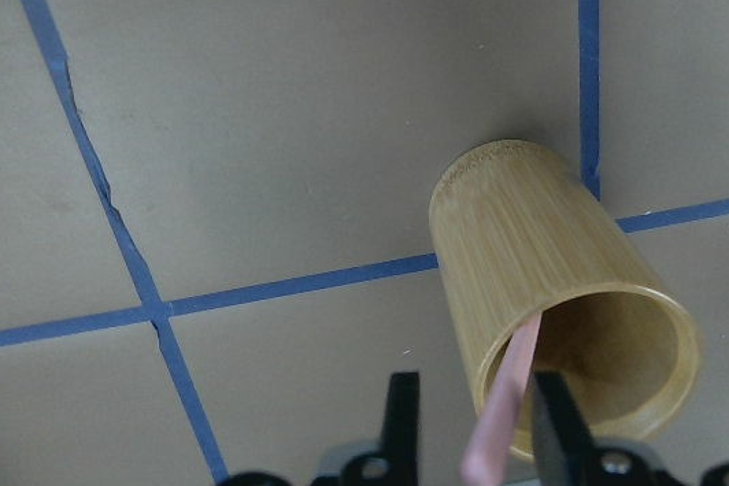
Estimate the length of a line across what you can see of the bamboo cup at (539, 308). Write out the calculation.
Actual size ≈ 14.4 cm
Edges: (438, 184), (643, 437)
Size in pixels = √((643 - 438)² + (437 - 184)²) = 326 px
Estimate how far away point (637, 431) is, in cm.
24.0
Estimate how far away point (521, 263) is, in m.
0.228
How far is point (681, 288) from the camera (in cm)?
37.3
